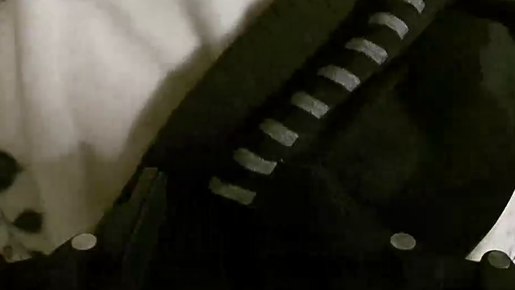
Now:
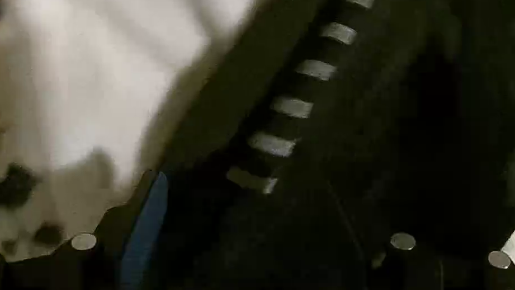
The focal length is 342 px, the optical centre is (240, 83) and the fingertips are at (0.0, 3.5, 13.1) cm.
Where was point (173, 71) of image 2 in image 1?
[164, 71]
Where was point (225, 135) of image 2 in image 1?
[216, 138]
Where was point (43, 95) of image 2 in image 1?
[35, 83]
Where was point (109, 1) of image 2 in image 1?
out of view
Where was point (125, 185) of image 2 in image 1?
[111, 179]
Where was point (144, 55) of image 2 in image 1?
[138, 53]
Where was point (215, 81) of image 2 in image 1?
[202, 87]
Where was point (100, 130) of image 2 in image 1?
[89, 123]
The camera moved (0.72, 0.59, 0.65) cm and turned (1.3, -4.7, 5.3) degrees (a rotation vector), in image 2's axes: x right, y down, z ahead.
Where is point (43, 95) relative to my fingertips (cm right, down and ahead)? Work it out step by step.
Match in image 1: (35, 83)
Lens distortion: too large to triangulate
Estimated depth: about 13.5 cm
Right of the camera: about -8.8 cm
Down from the camera: about 0.5 cm
Offset = (right, down, depth) - fingertips = (-8.8, 0.5, 13.5) - (0.0, 3.5, 13.1) = (-8.8, -3.0, 0.4) cm
Between the fingers? no
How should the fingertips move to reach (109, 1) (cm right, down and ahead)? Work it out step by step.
Match in image 1: out of view, so can't triangulate
Estimated depth: about 14.5 cm
Right of the camera: about -6.0 cm
Down from the camera: about -3.8 cm
Offset = (right, down, depth) - fingertips = (-6.0, -3.8, 14.5) - (0.0, 3.5, 13.1) = (-6.0, -7.3, 1.4) cm
Between the fingers? no
